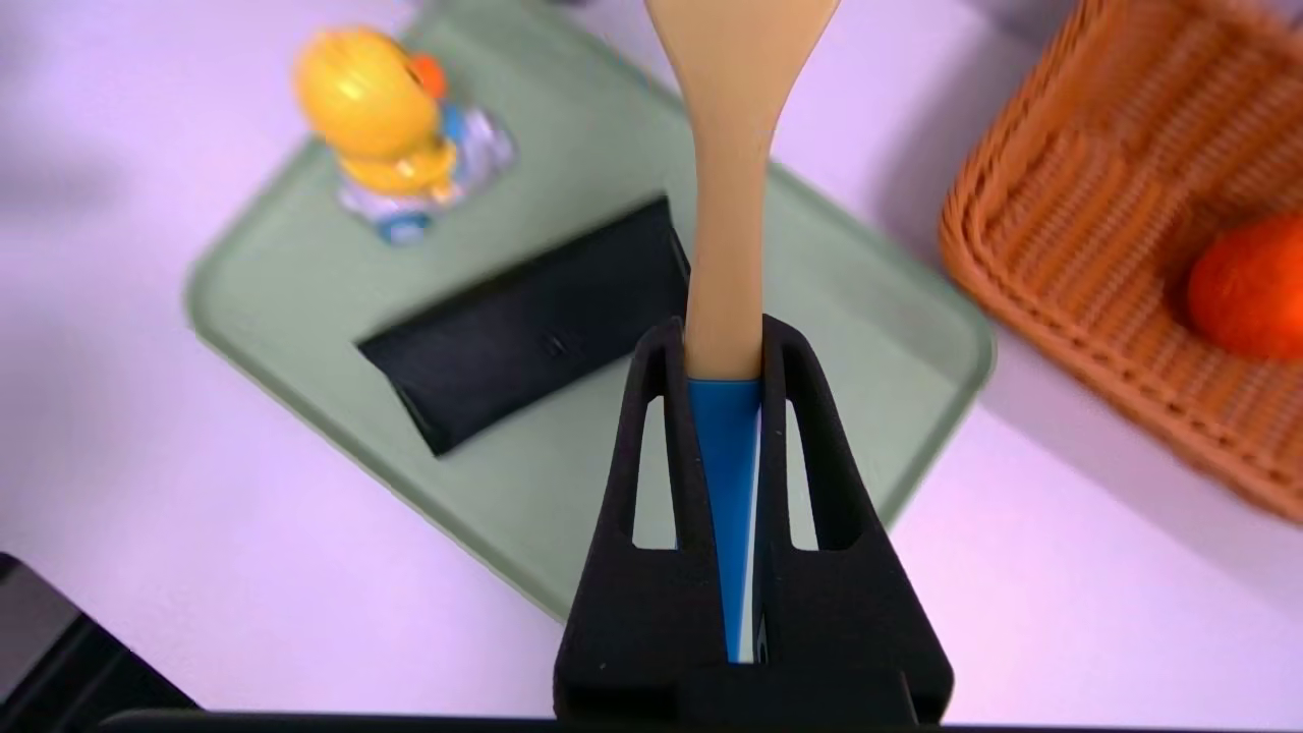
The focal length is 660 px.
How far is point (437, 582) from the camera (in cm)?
34.5
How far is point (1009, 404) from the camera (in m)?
0.369
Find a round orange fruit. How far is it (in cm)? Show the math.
Pixel: (1246, 278)
Opposite edges: (1244, 227), (1244, 355)
Size in pixels = 355 − 227 = 128 px
Physical size ≈ 6.6 cm
Depth = focal length × physical size ÷ size in pixels = 660 × 6.6 ÷ 128 = 34.0 cm
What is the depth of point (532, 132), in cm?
38.4
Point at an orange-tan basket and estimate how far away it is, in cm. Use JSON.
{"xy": [1137, 156], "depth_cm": 38.5}
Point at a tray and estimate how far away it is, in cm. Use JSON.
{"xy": [300, 286], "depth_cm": 36.5}
